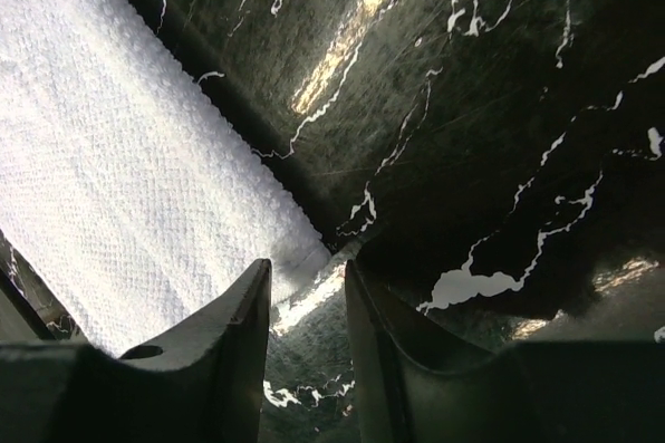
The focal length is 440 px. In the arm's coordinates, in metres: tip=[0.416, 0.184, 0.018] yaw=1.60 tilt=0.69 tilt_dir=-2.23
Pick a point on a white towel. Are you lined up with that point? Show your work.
White towel: at (108, 170)
Where the gripper would land, going straight down: (319, 257)
Error right in the picture ~ -0.112 m
Error up in the picture ~ 0.012 m
Picture right, in the arm's axes = (cos(yaw), sin(yaw)) = (cos(1.60), sin(1.60)) = (-0.029, 1.000)
Picture up, in the arm's axes = (-sin(yaw), cos(yaw)) = (-1.000, -0.029)
Move = error right * picture right + error up * picture up = -0.112 * (-0.029, 1.000) + 0.012 * (-1.000, -0.029) = (-0.009, -0.112) m
New position = tip + move = (0.416, 0.184) + (-0.009, -0.112) = (0.407, 0.072) m
Length of the move = sqrt((-0.009)**2 + (-0.112)**2) = 0.112 m
Lined up (within 0.02 m)? 0.112 >= 0.02, so no
